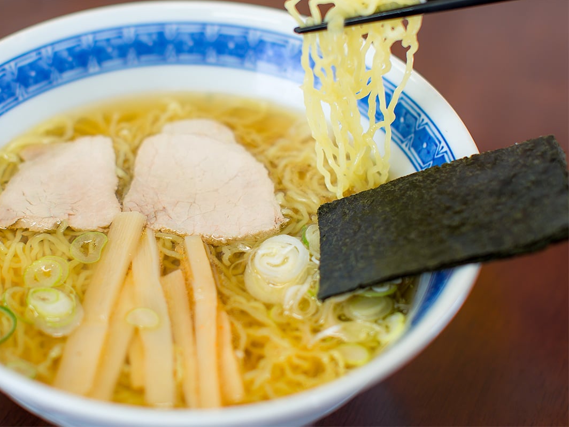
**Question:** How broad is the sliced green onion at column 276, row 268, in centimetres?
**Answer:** 2.5 cm

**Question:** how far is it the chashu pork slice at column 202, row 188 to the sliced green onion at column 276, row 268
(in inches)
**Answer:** 2.2 in

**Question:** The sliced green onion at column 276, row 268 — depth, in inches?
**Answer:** 10.7 in

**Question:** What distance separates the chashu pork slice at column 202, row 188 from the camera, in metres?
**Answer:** 0.312 m

